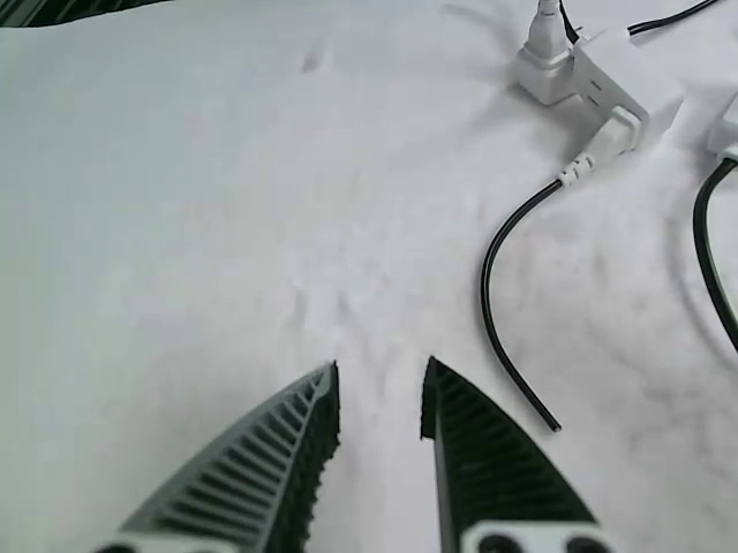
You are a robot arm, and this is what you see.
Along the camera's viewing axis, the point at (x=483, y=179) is 25.4 centimeters out.
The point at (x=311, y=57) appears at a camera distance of 34.6 centimeters.
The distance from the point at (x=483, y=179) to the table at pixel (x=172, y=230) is 16.9 centimeters.
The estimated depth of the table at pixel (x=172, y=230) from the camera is 28.7 centimeters.
